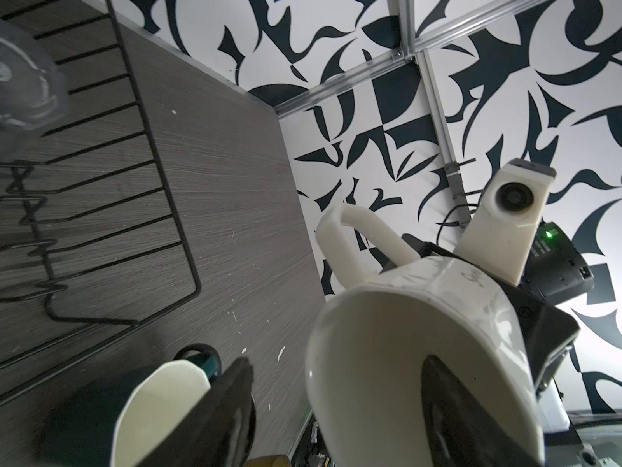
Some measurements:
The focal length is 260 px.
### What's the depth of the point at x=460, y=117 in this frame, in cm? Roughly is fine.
71

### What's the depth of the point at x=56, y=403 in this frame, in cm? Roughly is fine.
25

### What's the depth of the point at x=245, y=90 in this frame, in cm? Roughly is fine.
70

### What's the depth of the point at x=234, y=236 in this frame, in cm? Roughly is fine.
52

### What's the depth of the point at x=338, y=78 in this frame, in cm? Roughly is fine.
78

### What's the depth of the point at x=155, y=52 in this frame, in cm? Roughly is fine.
44

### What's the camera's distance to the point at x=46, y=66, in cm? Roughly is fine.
19

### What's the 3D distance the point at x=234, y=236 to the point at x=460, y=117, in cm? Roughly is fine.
69

